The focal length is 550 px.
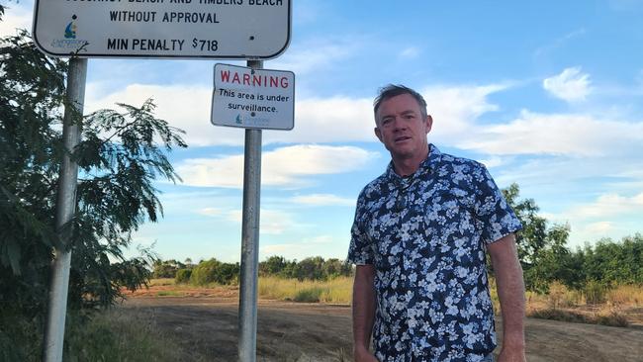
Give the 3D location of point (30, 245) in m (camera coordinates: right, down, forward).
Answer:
(-1.76, 0.39, 3.33)

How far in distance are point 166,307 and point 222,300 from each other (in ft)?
25.5

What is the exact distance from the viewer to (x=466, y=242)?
8.30 ft

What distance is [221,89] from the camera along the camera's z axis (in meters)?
3.50

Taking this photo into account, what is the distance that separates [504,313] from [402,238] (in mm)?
580

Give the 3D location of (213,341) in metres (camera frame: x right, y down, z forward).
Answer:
(-1.48, 2.19, 7.51)

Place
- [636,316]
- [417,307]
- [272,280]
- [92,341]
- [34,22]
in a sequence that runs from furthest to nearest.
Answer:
[272,280]
[636,316]
[92,341]
[34,22]
[417,307]

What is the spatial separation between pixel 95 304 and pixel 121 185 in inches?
55.3

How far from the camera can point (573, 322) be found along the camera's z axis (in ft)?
50.0

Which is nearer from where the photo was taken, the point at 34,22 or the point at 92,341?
the point at 34,22

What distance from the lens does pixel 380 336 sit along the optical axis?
8.96ft

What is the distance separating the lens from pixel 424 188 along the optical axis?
8.75 ft

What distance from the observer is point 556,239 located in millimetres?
20047

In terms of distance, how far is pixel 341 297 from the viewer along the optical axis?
64.6 ft

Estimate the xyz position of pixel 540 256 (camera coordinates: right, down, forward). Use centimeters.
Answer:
(799, 276, 2011)

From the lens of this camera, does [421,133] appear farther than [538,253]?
No

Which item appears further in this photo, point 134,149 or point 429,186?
point 134,149

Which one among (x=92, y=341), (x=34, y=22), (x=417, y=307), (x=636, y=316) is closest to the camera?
(x=417, y=307)

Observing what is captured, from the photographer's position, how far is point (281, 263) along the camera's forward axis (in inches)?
1615

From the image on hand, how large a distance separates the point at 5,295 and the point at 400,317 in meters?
2.82

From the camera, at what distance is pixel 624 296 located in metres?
23.1

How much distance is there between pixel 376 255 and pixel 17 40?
9.61 feet

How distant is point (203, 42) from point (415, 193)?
1.83 meters
